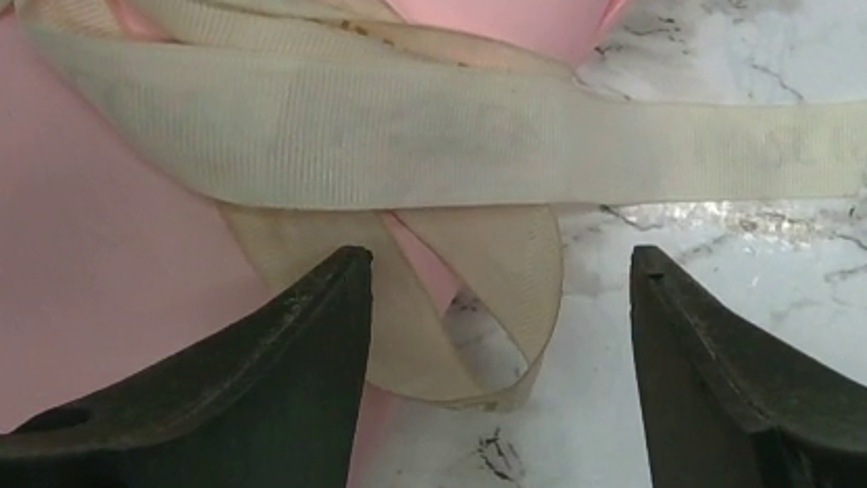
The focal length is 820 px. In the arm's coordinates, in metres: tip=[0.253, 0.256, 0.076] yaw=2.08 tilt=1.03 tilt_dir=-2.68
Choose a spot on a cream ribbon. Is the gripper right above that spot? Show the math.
Cream ribbon: pixel (319, 113)
Going straight down, the gripper lands at: (495, 270)
Error right in the picture ≈ -0.030 m
Error up in the picture ≈ 0.026 m
Picture right, in the arm's axes = (cos(yaw), sin(yaw)) = (cos(2.08), sin(2.08)) = (-0.487, 0.873)
Picture up, in the arm's axes = (-sin(yaw), cos(yaw)) = (-0.873, -0.487)
Move = error right * picture right + error up * picture up = -0.030 * (-0.487, 0.873) + 0.026 * (-0.873, -0.487) = (-0.008, -0.039) m
Target = tip + move = (0.253, 0.256) + (-0.008, -0.039) = (0.245, 0.217) m
Length of the move = sqrt((-0.008)^2 + (-0.039)^2) = 0.040 m
Lined up (within 0.02 m)? 0.040 >= 0.02, so no
